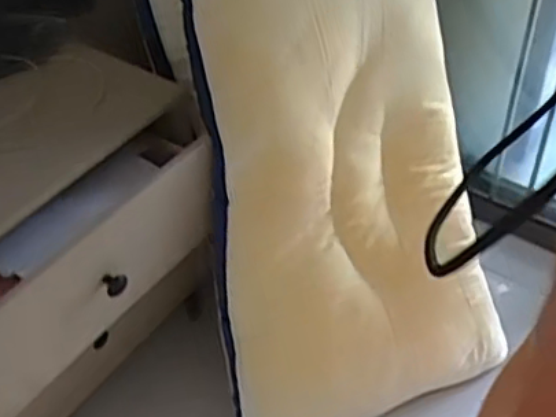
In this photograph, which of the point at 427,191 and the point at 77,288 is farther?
the point at 427,191

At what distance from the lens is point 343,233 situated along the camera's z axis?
1.004m

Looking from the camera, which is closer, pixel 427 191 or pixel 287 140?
pixel 287 140

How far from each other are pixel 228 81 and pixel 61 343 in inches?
13.16

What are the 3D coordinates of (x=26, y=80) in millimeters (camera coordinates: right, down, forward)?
(-297, -152, 934)

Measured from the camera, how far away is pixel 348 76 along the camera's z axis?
3.176 ft

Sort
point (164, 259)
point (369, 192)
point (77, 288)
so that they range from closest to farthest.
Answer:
point (77, 288)
point (164, 259)
point (369, 192)

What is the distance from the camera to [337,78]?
0.960 meters

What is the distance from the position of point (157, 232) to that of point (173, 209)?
0.109ft

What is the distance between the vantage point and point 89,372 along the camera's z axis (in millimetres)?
1012

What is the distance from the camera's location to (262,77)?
898 millimetres

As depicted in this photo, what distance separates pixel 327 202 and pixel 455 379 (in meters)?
0.328

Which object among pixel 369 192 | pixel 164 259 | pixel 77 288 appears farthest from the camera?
pixel 369 192

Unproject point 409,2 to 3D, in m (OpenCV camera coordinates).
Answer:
(0.174, -0.273, 1.012)

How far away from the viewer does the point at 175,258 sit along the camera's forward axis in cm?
91.7

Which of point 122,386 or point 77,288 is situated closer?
point 77,288

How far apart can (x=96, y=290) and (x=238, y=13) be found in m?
0.337

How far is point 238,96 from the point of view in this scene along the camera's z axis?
34.97 inches

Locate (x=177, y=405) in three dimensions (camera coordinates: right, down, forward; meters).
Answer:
(-0.138, 0.273, 1.082)

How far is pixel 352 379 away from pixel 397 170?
0.941ft

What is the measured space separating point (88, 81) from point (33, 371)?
0.351 meters

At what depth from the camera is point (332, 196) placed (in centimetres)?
99.4

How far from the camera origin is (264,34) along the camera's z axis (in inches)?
34.80
